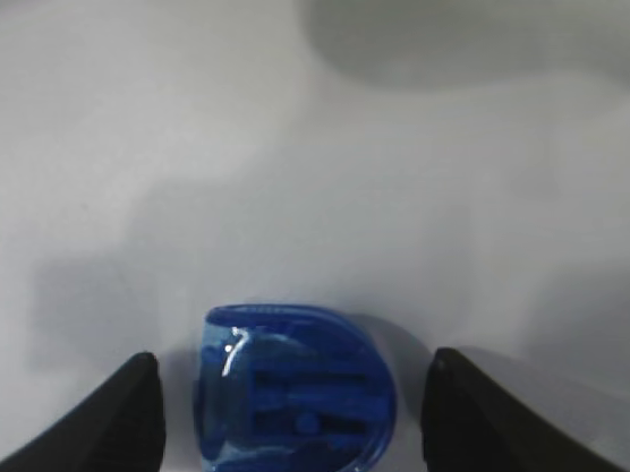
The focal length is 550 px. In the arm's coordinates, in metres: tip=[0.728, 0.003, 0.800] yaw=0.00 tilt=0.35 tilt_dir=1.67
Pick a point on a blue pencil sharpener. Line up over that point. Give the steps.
Blue pencil sharpener: pixel (296, 413)
Spot straight below the gripper: (289, 366)
Offset right in the image ≈ 0.001 m
Offset up in the image ≈ -0.006 m
Image right, in the arm's axes = (cos(yaw), sin(yaw)) = (cos(0.00), sin(0.00)) = (1.000, 0.000)
Image up, in the arm's axes = (-sin(yaw), cos(yaw)) = (0.000, 1.000)
Move = offset right × image right + offset up × image up = 0.001 × (1.000, 0.000) + (-0.006) × (0.000, 1.000) = (0.001, -0.006) m
Target = tip + move = (0.728, 0.003) + (0.001, -0.006) = (0.729, -0.003) m
Length of the move = √(0.001² + (-0.006)²) = 0.006 m
Lined up already (within 0.02 m)? 0.006 < 0.02, so yes
